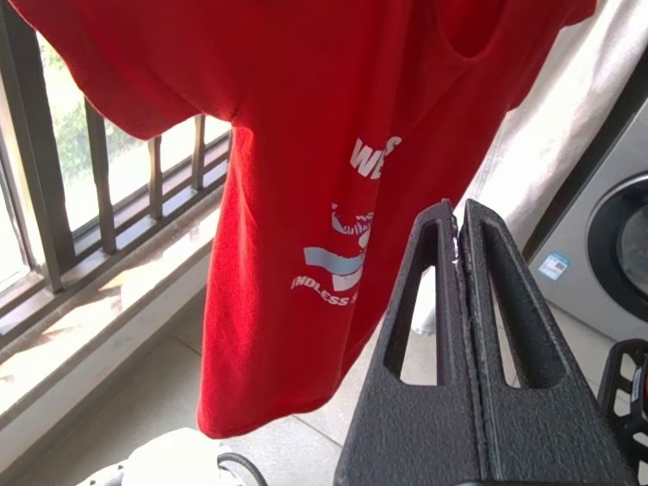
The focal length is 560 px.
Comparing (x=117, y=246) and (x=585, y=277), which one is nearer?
(x=117, y=246)

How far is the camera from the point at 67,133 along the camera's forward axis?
1029mm

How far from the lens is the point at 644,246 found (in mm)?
1410

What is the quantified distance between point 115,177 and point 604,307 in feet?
4.367

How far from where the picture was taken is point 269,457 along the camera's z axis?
4.198ft

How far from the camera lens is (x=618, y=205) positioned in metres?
1.328

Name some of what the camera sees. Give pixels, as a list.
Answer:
- shirt [303,96]

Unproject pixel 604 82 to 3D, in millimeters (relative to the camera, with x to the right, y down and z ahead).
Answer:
(351, -203, 651)

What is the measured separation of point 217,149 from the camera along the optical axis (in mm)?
1394

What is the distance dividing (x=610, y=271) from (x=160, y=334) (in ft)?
3.837

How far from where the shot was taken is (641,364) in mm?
552

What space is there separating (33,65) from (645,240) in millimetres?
1420

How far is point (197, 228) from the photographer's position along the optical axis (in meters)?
1.325

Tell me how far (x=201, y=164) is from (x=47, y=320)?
1.482 feet

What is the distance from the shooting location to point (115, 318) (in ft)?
3.768

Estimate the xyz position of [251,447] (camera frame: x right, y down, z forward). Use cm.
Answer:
(-15.8, 45.7, 127.9)

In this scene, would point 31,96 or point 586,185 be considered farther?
point 586,185

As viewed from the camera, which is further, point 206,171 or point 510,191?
point 206,171
